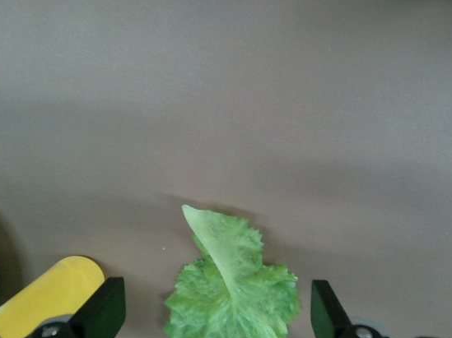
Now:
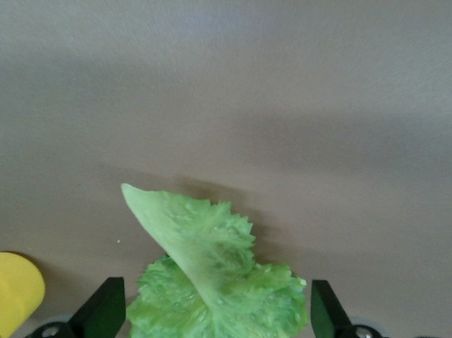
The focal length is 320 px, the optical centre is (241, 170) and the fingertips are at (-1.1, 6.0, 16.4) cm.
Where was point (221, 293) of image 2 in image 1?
[239, 284]
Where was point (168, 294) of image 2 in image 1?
[198, 288]
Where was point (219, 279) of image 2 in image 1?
[238, 273]
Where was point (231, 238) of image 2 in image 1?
[248, 244]
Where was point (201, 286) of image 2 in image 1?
[226, 277]
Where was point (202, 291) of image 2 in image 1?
[227, 281]
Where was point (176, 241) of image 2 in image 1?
[214, 243]
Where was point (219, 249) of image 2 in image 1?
[239, 251]
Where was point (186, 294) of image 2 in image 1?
[211, 288]
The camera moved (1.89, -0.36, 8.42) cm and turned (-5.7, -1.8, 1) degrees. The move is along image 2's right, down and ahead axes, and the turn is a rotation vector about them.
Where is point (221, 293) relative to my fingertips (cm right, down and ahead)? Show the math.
In image 1: (239, 284)
Lens distortion: small
Without the rotation = (239, 284) rotated by (5.7, 1.8, -1) degrees = (251, 249)
Shift in y = 249 − 293 = -44 px
Pixels from centre = 249 − 170 = 79 px
Depth = (focal length × move down − pixels from centre × move ahead) ÷ shift = (320 × (-0.36) − 79 × 8.42) ÷ (-44) = (-115.2 − 665.18) ÷ (-44) = -780.38 ÷ (-44) = 17.7 cm
Right of the camera = (x − centre x) × depth ÷ focal length = (221 − 241) × 17.7 ÷ 320 = -1.1 cm
Down from the camera = (y − centre y) × depth ÷ focal length = (293 − 170) × 17.7 ÷ 320 = 6.8 cm
Offset = (right, down, depth) − fingertips = (-1.1, 6.8, 17.7) − (-1.1, 6.0, 16.4) = (0.0, 0.8, 1.3) cm
Between the fingers? maybe
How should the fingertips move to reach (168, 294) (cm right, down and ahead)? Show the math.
In image 1: (198, 288)
Lens distortion: small
Without the rotation = (198, 288) rotated by (5.7, 1.8, -1) degrees = (211, 253)
Shift in x = 211 − 168 = 43 px
Pixels from centre = 211 − 241 = -30 px
Depth = (focal length × move right − pixels from centre × move ahead) ÷ shift = (320 × 1.89 − (-30) × 8.42) ÷ 43 = (604.8 − (-252.6)) ÷ 43 = 857.4 ÷ 43 = 19.9 cm
Right of the camera = (x − centre x) × depth ÷ focal length = (168 − 241) × 19.9 ÷ 320 = -4.5 cm
Down from the camera = (y − centre y) × depth ÷ focal length = (294 − 170) × 19.9 ÷ 320 = 7.7 cm
Offset = (right, down, depth) − fingertips = (-4.5, 7.7, 19.9) − (-1.1, 6.0, 16.4) = (-3.4, 1.7, 3.5) cm
Between the fingers? no
